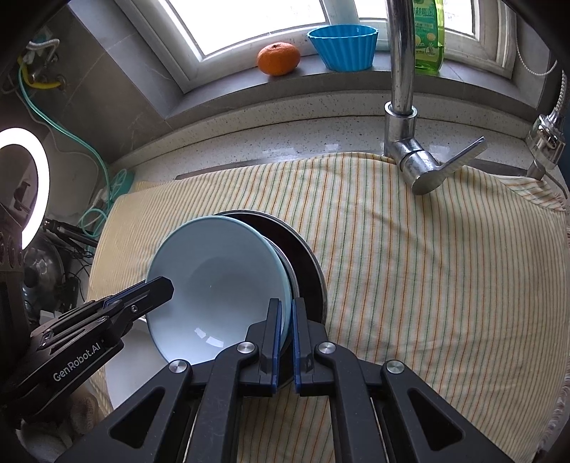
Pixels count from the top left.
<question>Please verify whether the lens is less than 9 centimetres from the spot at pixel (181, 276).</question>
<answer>No.</answer>
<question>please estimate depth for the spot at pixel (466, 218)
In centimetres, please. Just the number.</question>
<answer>17.5</answer>
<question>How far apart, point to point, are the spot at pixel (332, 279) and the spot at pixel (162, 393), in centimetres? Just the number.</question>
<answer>17.4</answer>
